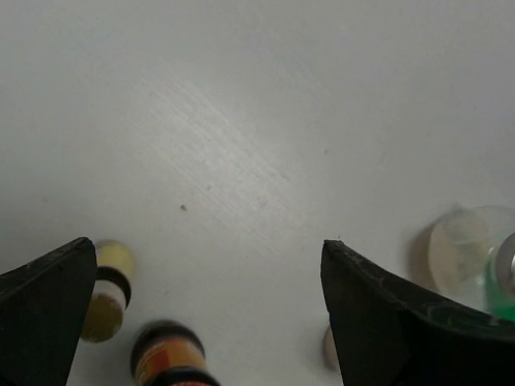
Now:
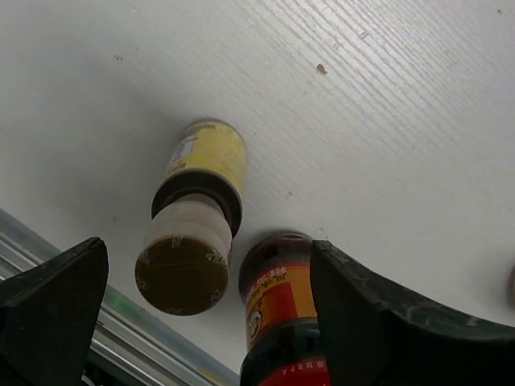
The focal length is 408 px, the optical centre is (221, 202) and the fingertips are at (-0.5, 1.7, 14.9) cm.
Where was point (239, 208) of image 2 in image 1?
[130, 294]
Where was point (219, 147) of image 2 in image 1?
[117, 255]
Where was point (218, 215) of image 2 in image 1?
[118, 289]
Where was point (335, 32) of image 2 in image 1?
[190, 186]
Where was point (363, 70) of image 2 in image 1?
[209, 209]
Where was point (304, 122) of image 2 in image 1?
[174, 242]
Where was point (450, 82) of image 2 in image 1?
[262, 215]
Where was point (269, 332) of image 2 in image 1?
[151, 378]
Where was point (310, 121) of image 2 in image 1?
[178, 241]
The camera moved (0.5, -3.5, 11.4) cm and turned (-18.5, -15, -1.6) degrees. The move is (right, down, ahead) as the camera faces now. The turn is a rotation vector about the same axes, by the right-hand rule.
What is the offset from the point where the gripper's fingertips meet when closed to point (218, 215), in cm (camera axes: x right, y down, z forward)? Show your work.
In image 1: (118, 289)
Lens distortion: small
Without the rotation = (118, 289) rotated by (18.5, 15, 1.6) degrees = (228, 153)
Shift in y = 153 − 215 = -62 px
Pixels from centre = 153 − 202 = -49 px
Depth = (focal length × move down − pixels from centre × move ahead) / shift = (408 × (-3.5) − (-49) × 11.4) / (-62) = (-1428 − (-558.6)) / (-62) = -869.4 / (-62) = 14.0 cm
Right of the camera = (x − centre x) × depth / focal length = (218 − 221) × 14.0 / 408 = -0.1 cm
Down from the camera = (y − centre y) × depth / focal length = (215 − 202) × 14.0 / 408 = 0.4 cm
From the fingertips = (right, down, depth) − fingertips = (-0.1, 0.4, 14.0) − (-0.5, 1.7, 14.9) = (0.4, -1.3, -0.9) cm
Would the fingertips close on that exact spot? maybe
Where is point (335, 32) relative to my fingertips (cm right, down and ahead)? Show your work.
In image 1: (190, 186)
Lens distortion: small
Without the rotation = (190, 186) rotated by (18.5, 15, 1.6) degrees = (303, 46)
Shift in x = 303 − 335 = -32 px
Pixels from centre = 303 − 221 = 82 px
Depth = (focal length × move right − pixels from centre × move ahead) / shift = (408 × 0.5 − 82 × 11.4) / (-32) = (204 − 934.8) / (-32) = -730.8 / (-32) = 22.8 cm
Right of the camera = (x − centre x) × depth / focal length = (335 − 221) × 22.8 / 408 = 6.4 cm
Down from the camera = (y − centre y) × depth / focal length = (32 − 202) × 22.8 / 408 = -9.5 cm
From the fingertips = (right, down, depth) − fingertips = (6.4, -9.5, 22.8) − (-0.5, 1.7, 14.9) = (6.9, -11.2, 7.9) cm
Would the fingertips close on that exact spot? no
